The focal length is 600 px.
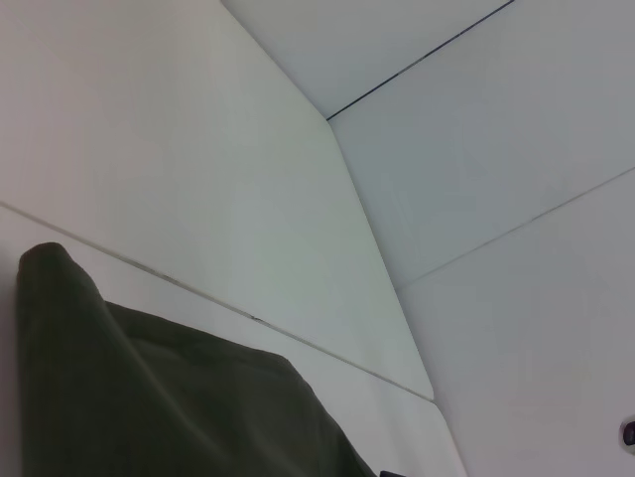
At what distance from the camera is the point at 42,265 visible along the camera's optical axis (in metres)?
0.294

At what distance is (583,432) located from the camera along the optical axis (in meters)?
0.777

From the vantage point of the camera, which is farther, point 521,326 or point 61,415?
point 521,326

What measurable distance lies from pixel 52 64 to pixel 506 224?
0.685m

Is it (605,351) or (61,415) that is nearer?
(61,415)

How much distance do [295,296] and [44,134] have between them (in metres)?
0.298

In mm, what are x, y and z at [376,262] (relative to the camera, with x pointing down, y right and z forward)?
(33, 105, 955)

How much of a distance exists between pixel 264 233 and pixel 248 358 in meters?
0.189

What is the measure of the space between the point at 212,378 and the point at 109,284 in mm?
94

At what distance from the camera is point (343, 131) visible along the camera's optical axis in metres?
1.133

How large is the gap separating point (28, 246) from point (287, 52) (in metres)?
0.756

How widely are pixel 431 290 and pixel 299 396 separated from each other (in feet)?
1.636

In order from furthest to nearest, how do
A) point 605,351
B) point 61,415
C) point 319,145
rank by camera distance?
point 319,145, point 605,351, point 61,415

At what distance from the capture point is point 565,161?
0.897 meters

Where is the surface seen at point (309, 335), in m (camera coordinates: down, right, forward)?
(0.092, -0.001, 0.598)

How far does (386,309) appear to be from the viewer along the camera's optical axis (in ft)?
2.883

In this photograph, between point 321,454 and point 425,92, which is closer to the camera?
point 321,454

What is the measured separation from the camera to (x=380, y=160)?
1.073 metres

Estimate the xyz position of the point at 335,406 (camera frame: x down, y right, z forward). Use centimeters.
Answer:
(15.6, 2.4, 57.5)

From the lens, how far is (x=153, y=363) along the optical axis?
36.7 cm

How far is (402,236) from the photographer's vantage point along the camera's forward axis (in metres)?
1.005

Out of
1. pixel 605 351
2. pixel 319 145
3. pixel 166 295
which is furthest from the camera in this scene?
pixel 319 145

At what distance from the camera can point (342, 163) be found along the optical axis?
108.7cm
